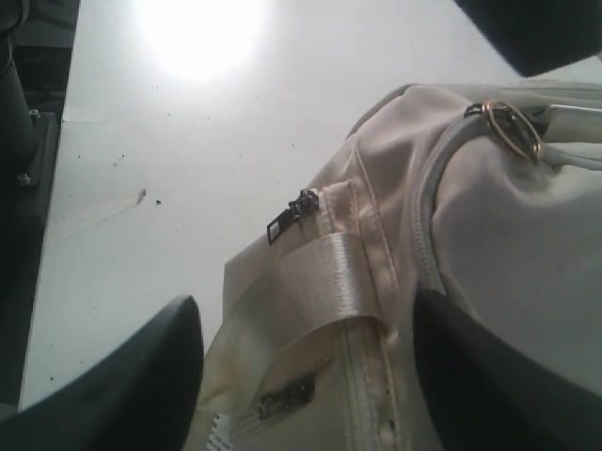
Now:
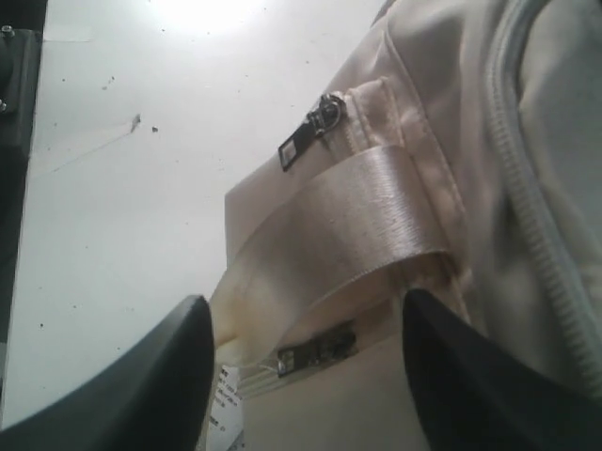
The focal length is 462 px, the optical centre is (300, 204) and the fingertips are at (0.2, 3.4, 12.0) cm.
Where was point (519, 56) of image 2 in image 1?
[436, 185]
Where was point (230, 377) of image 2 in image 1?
[220, 427]
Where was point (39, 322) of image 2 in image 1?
[49, 376]
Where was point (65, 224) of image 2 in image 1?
[76, 285]
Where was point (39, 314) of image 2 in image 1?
[50, 368]
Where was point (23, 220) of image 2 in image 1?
[38, 283]
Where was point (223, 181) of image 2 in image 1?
[218, 249]
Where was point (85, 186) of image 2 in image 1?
[95, 252]
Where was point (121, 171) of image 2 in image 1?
[128, 239]
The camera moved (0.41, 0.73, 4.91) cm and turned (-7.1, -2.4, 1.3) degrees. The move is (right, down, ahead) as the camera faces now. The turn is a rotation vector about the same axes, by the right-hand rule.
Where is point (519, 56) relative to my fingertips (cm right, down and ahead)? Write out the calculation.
Same point in image 1: (436, 185)
Lens distortion: small
Corrected for the turn = (436, 185) rotated by (7.1, 2.4, -1.3) degrees = (458, 123)
Parallax in y = 123 − 56 = 67 px
Pixels from centre = 123 − 204 = -81 px
Depth = (focal length × move down − pixels from centre × move ahead) ÷ parallax = (462 × 0.73 − (-81) × 4.91) ÷ 67 = (337.26 − (-397.71)) ÷ 67 = 734.97 ÷ 67 = 11.0 cm
Right of the camera = (x − centre x) × depth ÷ focal length = (519 − 300) × 11.0 ÷ 462 = 5.2 cm
Down from the camera = (y − centre y) × depth ÷ focal length = (56 − 204) × 11.0 ÷ 462 = -3.5 cm
Offset = (right, down, depth) − fingertips = (5.2, -3.5, 11.0) − (0.2, 3.4, 12.0) = (5.0, -6.9, -1.0) cm
If I closed now, would that point be between the fingertips? no
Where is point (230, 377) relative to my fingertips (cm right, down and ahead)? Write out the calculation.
Same point in image 1: (220, 427)
Lens distortion: small
Corrected for the turn = (220, 427) rotated by (7.1, 2.4, -1.3) degrees = (247, 360)
Parallax in x = 247 − 230 = 17 px
Pixels from centre = 247 − 300 = -53 px
Depth = (focal length × move right − pixels from centre × move ahead) ÷ parallax = (462 × 0.41 − (-53) × 4.91) ÷ 17 = (189.42 − (-260.23)) ÷ 17 = 449.65 ÷ 17 = 26.4 cm
Right of the camera = (x − centre x) × depth ÷ focal length = (230 − 300) × 26.4 ÷ 462 = -4.0 cm
Down from the camera = (y − centre y) × depth ÷ focal length = (377 − 204) × 26.4 ÷ 462 = 9.9 cm
Offset = (right, down, depth) − fingertips = (-4.0, 9.9, 26.4) − (0.2, 3.4, 12.0) = (-4.2, 6.5, 14.4) cm
If I closed now, would that point be between the fingertips? no
